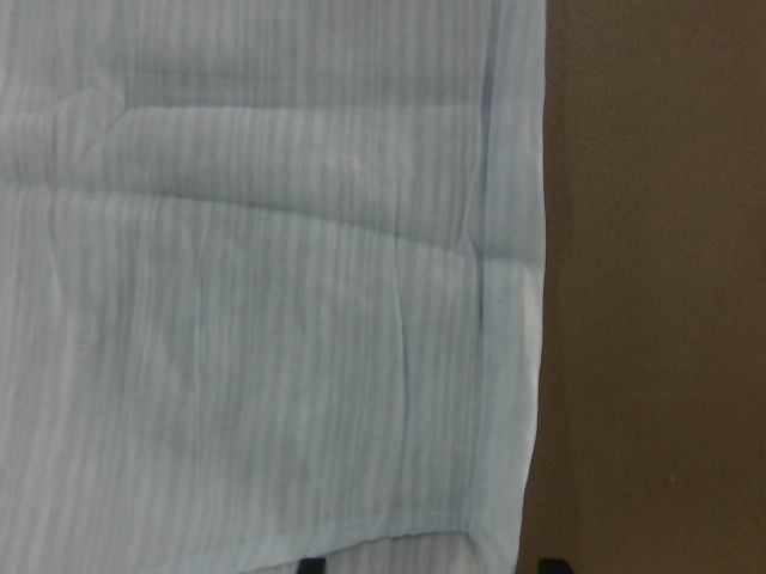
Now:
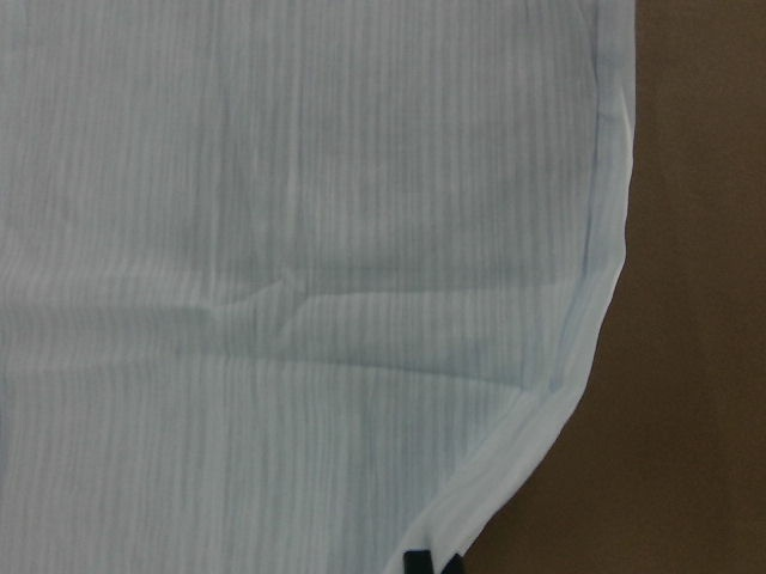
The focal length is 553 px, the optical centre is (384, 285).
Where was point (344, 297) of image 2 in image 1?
[174, 110]
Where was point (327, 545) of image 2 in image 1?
[141, 422]
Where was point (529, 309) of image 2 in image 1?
[409, 134]
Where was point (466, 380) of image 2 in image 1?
[325, 222]
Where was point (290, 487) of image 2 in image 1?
[96, 350]
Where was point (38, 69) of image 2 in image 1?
out of view
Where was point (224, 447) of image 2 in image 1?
[11, 300]
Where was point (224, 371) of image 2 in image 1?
[13, 202]
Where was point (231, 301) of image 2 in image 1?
[25, 111]
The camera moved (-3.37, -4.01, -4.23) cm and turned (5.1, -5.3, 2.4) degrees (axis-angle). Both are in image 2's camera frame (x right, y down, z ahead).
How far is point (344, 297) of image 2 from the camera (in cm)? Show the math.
Same point in image 1: (174, 110)
Lens distortion: small
Corrected for the turn = (174, 110) rotated by (-5.1, 5.3, -2.4) degrees = (229, 175)
Disparity in y = 175 - 297 = -122 px
Pixels from centre = 175 - 285 = -110 px
Depth = (focal length * move down - pixels from centre * move ahead) / disparity = (553 * (-4.01) - (-110) * (-4.23)) / (-122) = (-2217.53 - 465.3) / (-122) = -2682.83 / (-122) = 22.0 cm
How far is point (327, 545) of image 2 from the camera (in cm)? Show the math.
Same point in image 1: (141, 422)
Lens distortion: small
Corrected for the turn = (141, 422) rotated by (-5.1, 5.3, -2.4) degrees = (201, 479)
Disparity in x = 201 - 327 = -126 px
Pixels from centre = 201 - 384 = -183 px
Depth = (focal length * move right - pixels from centre * move ahead) / disparity = (553 * (-3.37) - (-183) * (-4.23)) / (-126) = (-1863.61 - 774.09) / (-126) = -2637.7 / (-126) = 20.9 cm
